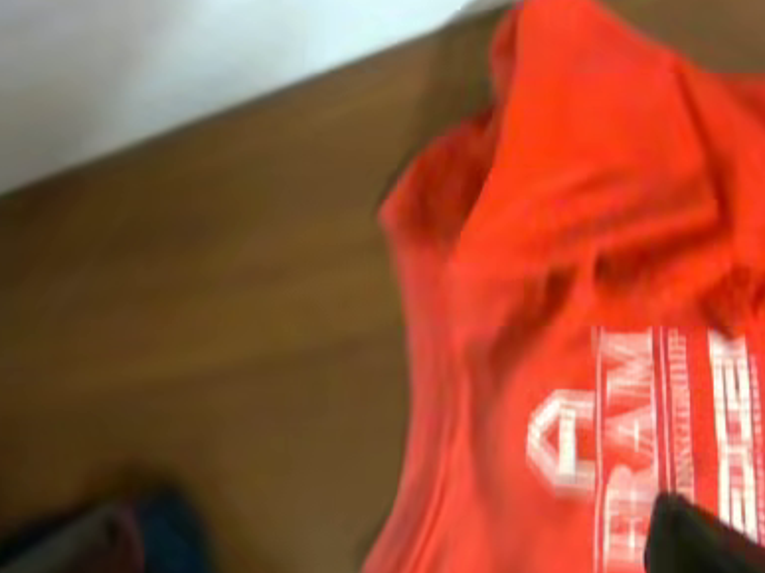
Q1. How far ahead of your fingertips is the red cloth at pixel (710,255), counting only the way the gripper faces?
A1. 0.190m.

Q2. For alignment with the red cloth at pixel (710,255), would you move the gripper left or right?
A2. Right.

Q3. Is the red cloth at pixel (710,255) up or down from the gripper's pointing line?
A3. Down.

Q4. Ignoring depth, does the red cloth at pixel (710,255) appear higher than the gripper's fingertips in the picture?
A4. Yes.

